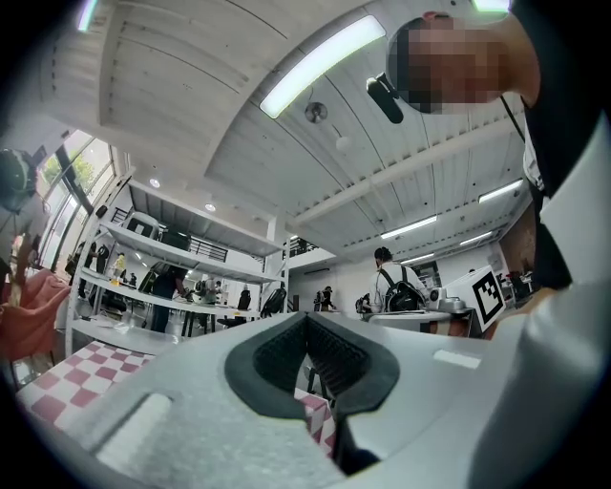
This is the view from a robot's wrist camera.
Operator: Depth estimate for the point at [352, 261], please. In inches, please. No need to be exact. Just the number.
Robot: 204
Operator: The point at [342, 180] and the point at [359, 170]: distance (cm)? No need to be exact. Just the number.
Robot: 33
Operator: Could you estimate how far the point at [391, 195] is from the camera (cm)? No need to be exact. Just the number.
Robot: 253
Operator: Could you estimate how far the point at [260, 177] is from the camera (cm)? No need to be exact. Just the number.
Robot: 221
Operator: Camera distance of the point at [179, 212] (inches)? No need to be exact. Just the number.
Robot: 48
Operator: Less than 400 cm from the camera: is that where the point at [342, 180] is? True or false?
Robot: True
